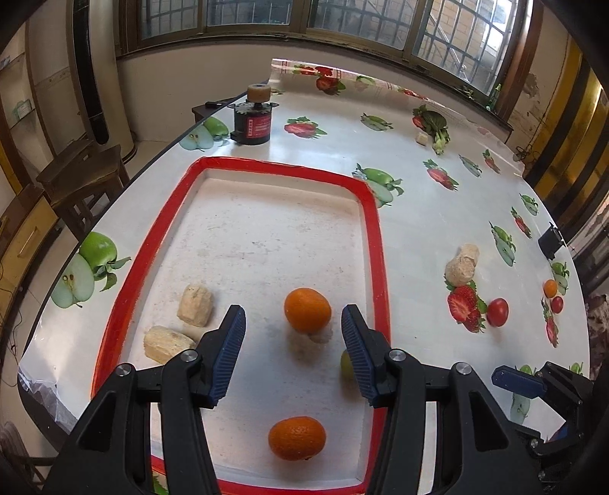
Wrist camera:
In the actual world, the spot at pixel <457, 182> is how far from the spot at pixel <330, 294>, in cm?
About 37.3 centimeters
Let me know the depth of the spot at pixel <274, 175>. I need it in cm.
About 26.4 centimeters
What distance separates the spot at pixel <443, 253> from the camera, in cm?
About 25.0 centimeters
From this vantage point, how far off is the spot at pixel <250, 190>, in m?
About 0.264 meters
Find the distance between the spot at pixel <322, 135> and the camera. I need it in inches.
About 14.6 inches
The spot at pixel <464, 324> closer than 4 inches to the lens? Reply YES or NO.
NO
